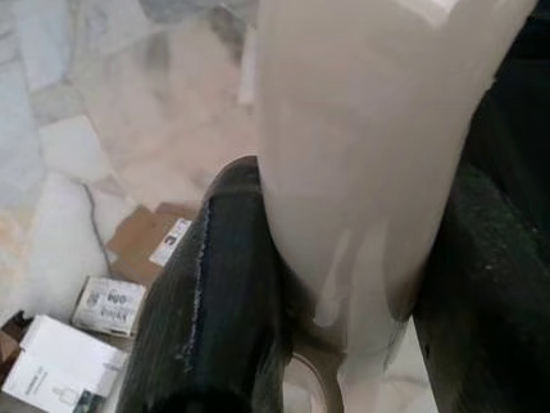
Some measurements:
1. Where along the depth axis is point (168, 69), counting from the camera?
114.0cm.
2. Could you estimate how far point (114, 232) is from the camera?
That's 92.2cm.
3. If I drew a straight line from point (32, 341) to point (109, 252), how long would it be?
Estimated: 19.9cm.
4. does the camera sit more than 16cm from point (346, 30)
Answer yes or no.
No.
